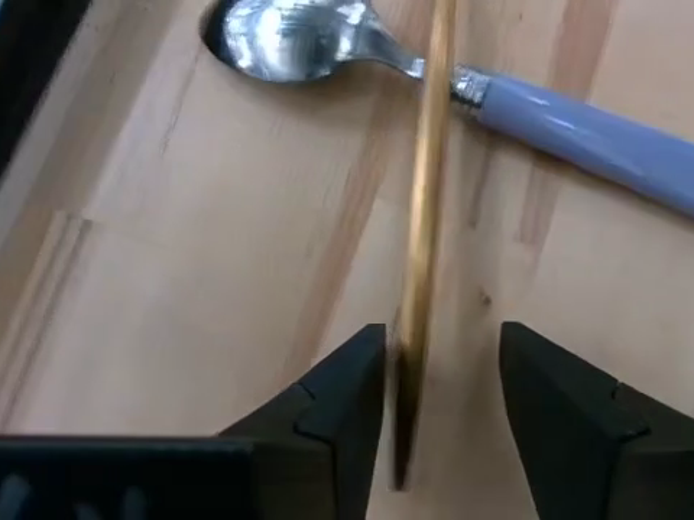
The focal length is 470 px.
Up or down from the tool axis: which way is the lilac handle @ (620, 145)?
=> Up.
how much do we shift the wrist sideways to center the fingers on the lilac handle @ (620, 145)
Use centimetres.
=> 4.0 cm right.
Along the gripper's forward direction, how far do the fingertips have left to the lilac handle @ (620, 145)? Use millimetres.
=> 15 mm.
